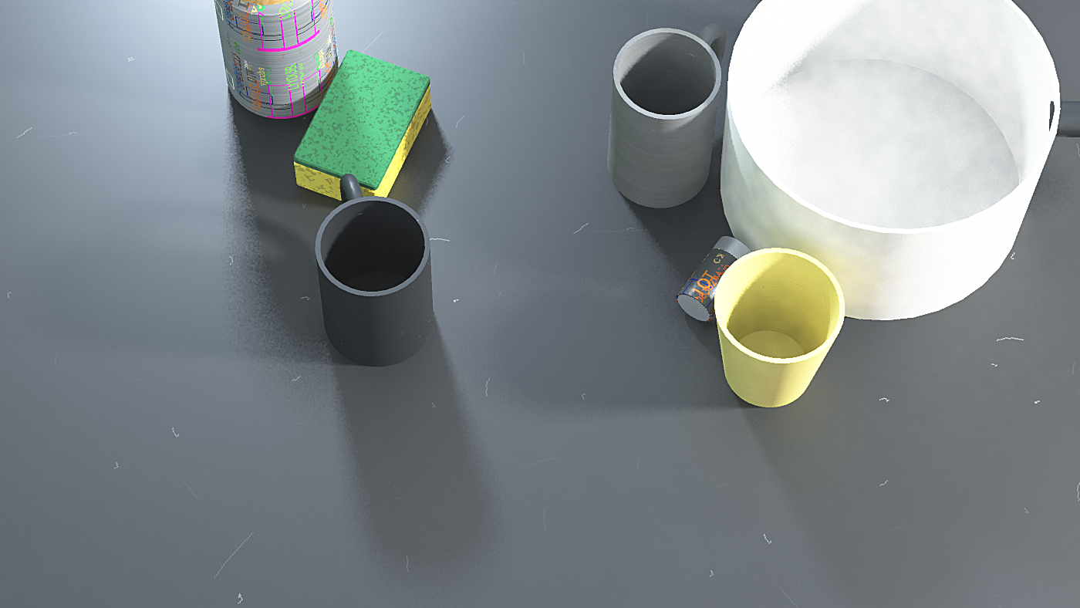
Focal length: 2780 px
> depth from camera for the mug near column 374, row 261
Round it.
The range from the camera to the mug near column 374, row 261 is 1.7 meters.
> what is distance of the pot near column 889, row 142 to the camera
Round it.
The pot near column 889, row 142 appears at a camera distance of 1.8 meters.
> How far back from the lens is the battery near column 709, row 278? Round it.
The battery near column 709, row 278 lies at roughly 1.7 meters from the camera.
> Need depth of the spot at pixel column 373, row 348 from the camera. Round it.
The spot at pixel column 373, row 348 lies at roughly 1.7 meters from the camera.
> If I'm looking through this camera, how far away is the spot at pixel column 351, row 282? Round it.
From where the picture was taken, the spot at pixel column 351, row 282 is about 1.7 meters away.
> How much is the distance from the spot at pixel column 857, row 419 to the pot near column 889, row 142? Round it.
The pot near column 889, row 142 lies at a distance from the spot at pixel column 857, row 419 of about 0.2 meters.
